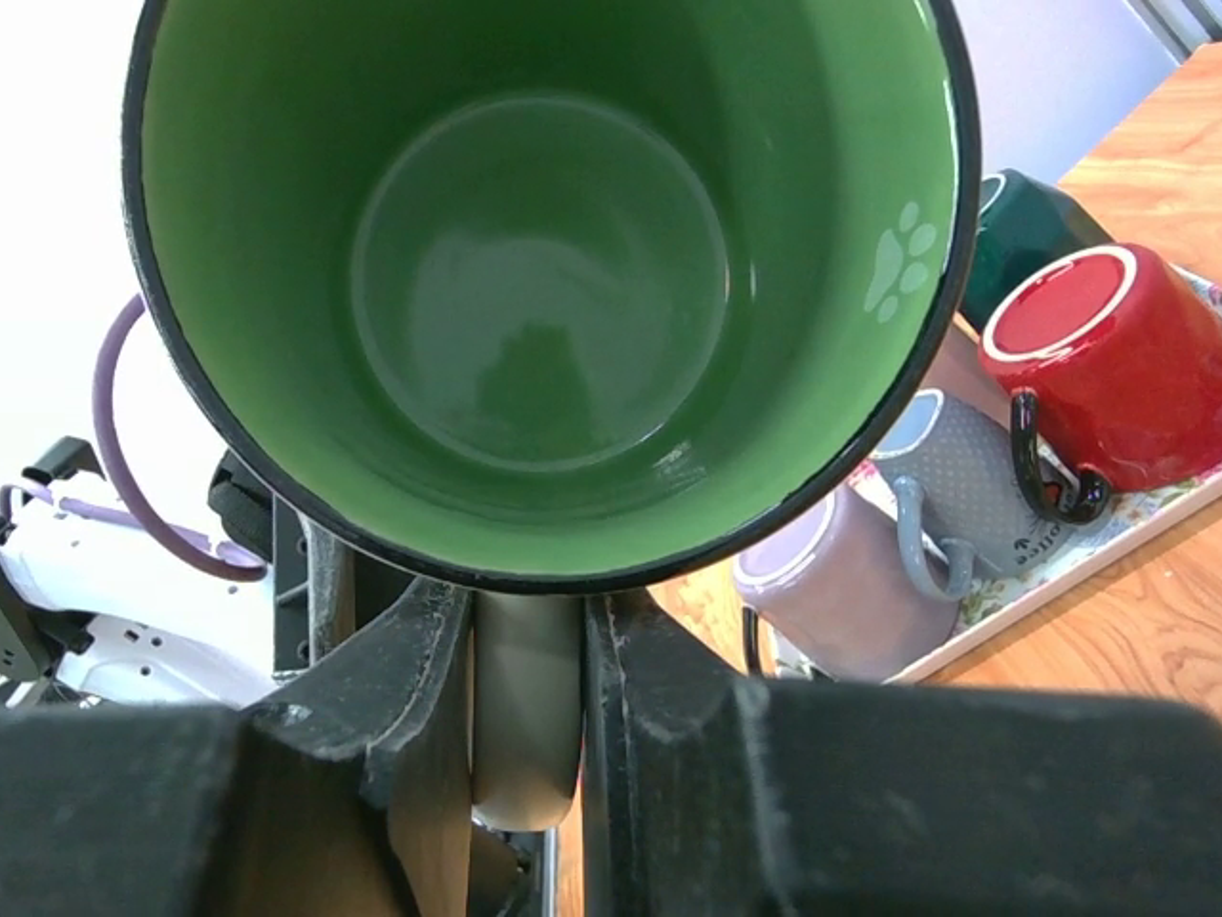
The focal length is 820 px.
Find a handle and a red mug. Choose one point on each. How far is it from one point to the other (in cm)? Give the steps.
Handle: pixel (1070, 507), depth ≈ 38.0 cm
Red mug: pixel (1137, 383), depth ≈ 34.7 cm
Offset in the image plane ≈ 5.6 cm
Depth offset = 38.0 − 34.7 = 3.3 cm
Total distance = √(offset in the image plane² + depth offset²) = √(5.6² + 3.3²) = 6.5 cm
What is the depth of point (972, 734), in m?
0.033
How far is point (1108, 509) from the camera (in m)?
0.383
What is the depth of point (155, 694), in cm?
50.2
